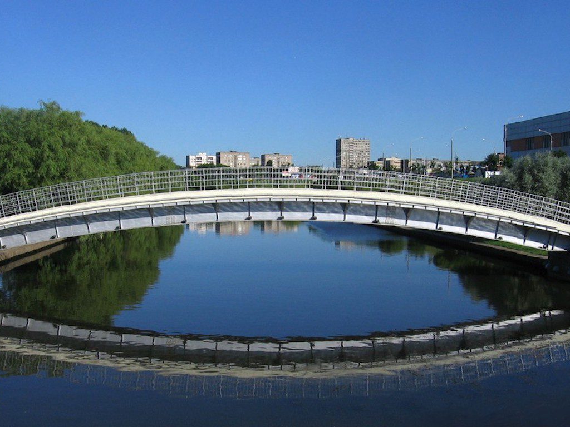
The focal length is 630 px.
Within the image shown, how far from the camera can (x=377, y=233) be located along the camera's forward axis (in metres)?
64.0

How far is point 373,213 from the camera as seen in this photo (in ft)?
93.1

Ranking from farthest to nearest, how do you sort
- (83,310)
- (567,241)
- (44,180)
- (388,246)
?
1. (388,246)
2. (44,180)
3. (567,241)
4. (83,310)

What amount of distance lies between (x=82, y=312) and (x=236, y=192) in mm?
8014

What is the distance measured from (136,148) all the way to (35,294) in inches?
1913

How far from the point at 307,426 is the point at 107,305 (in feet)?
48.6

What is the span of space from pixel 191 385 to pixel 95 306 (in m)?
11.0

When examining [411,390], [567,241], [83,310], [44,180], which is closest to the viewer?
[411,390]

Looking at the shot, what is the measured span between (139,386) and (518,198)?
22.2 m

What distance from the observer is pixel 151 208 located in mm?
27431

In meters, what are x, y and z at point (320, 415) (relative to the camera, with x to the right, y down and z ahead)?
(0.79, 4.54, 14.14)

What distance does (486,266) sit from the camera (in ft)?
124

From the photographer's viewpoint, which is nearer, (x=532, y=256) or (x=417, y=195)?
(x=417, y=195)

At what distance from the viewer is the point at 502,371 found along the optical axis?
17.7m

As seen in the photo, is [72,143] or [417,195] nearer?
[417,195]

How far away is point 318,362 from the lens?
18408 millimetres

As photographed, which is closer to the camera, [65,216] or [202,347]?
[202,347]

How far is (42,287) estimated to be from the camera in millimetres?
29902

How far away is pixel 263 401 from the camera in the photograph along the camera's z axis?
49.8 feet

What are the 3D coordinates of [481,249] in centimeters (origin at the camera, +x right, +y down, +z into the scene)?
(1320, 241, 4249)

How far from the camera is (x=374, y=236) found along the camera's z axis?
60345 millimetres

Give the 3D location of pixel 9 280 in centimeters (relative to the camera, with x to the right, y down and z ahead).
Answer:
(-1403, 341, 3157)

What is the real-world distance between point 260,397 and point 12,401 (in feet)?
19.4
